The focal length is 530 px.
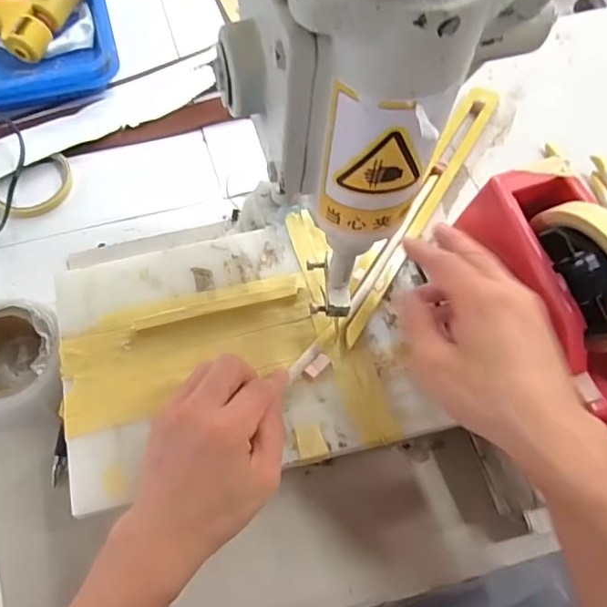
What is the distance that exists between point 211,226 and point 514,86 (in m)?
0.336

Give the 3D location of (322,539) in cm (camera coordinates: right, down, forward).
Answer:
(1.3, 17.9, 40.4)

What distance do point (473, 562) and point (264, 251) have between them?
28.5 centimetres

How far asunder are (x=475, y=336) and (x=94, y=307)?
0.934ft

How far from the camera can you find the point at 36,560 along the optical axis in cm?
37.6

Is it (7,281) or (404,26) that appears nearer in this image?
(404,26)

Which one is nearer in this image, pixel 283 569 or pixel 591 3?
pixel 283 569

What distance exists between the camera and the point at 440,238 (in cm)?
39.1

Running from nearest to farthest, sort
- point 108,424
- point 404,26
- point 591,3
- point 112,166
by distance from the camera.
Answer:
1. point 404,26
2. point 108,424
3. point 112,166
4. point 591,3

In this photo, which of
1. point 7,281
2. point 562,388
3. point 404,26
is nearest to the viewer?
point 404,26

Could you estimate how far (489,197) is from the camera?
382mm

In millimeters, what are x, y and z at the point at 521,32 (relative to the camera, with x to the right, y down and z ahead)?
(105, -132, 271)

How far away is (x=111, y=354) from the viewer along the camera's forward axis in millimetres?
394

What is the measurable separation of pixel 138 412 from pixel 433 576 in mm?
246

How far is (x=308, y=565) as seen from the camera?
15.59 inches

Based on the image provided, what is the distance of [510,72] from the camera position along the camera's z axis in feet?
1.867

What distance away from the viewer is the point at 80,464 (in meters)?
0.356

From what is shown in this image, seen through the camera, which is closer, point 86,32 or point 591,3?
point 86,32

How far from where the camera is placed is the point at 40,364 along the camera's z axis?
1.317 ft

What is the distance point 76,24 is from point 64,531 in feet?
1.829

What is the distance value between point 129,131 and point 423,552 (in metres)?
0.501

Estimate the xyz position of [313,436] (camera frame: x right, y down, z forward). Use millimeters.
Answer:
(6, 95, 380)

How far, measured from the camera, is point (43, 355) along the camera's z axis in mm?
405
